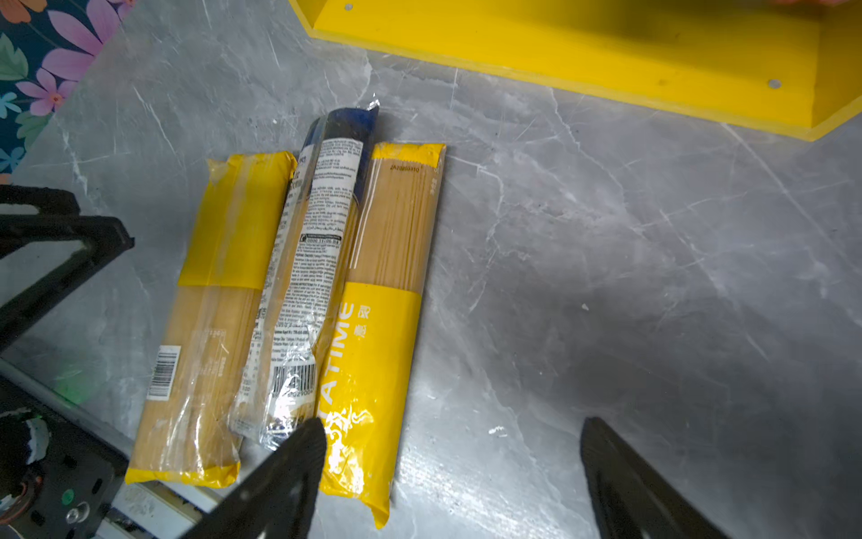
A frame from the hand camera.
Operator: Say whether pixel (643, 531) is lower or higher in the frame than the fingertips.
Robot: lower
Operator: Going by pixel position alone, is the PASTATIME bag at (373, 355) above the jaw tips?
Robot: yes
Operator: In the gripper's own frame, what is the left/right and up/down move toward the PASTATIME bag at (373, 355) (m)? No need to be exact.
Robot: left by 0.05 metres / down by 0.07 metres
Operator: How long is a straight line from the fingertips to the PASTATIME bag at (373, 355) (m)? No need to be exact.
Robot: around 0.14 metres
